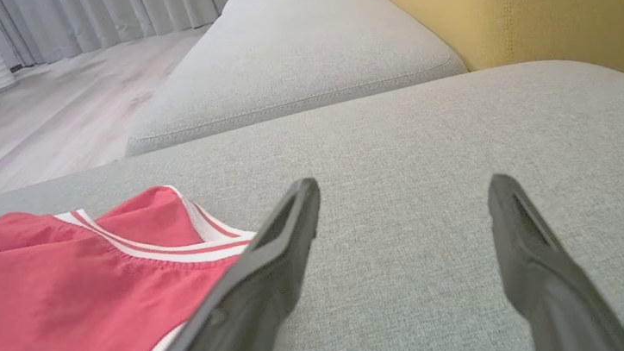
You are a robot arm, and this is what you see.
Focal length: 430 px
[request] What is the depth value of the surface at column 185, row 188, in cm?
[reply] ~37.4 cm
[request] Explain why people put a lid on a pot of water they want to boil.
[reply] A lid traps heat and steam, so the water boils faster.
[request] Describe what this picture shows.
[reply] A gripper with two grey fingers is over a grey upholstered sofa, with a red garment with white striped trim lying on the left and a yellow cushion or backrest behind.
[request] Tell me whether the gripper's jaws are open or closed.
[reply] The gripper's jaws are open.
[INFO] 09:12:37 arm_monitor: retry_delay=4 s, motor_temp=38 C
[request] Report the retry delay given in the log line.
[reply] 4 s
